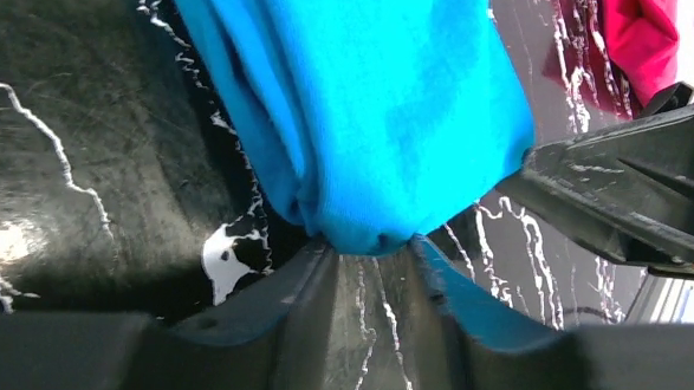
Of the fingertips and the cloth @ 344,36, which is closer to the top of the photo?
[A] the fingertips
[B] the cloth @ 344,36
B
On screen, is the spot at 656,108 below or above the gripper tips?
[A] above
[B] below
A
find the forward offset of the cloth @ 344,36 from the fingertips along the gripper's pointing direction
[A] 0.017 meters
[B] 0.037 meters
B
